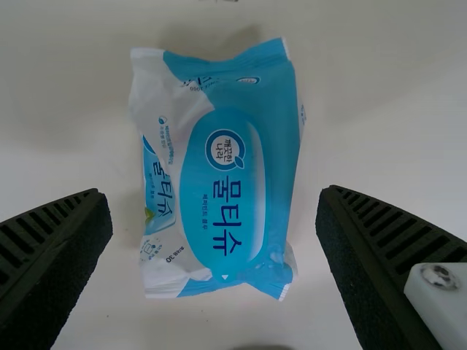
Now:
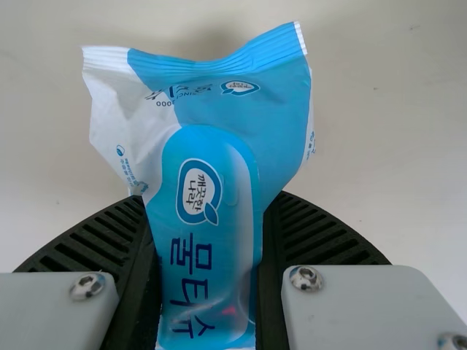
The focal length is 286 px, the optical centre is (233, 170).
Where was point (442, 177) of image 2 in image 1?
[439, 49]
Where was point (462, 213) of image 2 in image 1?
[456, 81]
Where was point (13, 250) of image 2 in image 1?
[63, 162]
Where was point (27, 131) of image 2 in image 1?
[47, 51]
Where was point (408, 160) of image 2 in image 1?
[407, 35]
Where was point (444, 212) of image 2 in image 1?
[439, 83]
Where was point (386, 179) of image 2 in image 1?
[386, 57]
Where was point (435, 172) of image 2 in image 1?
[433, 45]
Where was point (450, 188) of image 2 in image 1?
[446, 59]
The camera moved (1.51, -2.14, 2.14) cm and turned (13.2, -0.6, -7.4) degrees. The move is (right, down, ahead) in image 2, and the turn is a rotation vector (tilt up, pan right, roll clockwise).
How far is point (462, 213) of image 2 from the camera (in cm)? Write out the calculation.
In image 1: (456, 81)
Lens distortion: small
With the camera's turn undone = (456, 81) rotated by (-13.2, 0.6, 7.4) degrees = (459, 177)
Disparity in y = 177 − 213 = -36 px
Pixels from centre = 177 − 170 = 7 px
Depth = (focal length × move down − pixels from centre × move ahead) / disparity = (286 × (-2.14) − 7 × 2.14) / (-36) = (-612.04 − 14.98) / (-36) = -627.02 / (-36) = 17.4 cm
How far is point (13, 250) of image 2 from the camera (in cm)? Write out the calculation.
In image 1: (63, 162)
Lens distortion: small
With the camera's turn undone = (63, 162) rotated by (-13.2, 0.6, 7.4) degrees = (63, 206)
Disparity in x = 63 − 13 = 50 px
Pixels from centre = 63 − 233 = -170 px
Depth = (focal length × move right − pixels from centre × move ahead) / disparity = (286 × 1.51 − (-170) × 2.14) / 50 = (431.86 − (-363.8)) / 50 = 795.66 / 50 = 15.9 cm
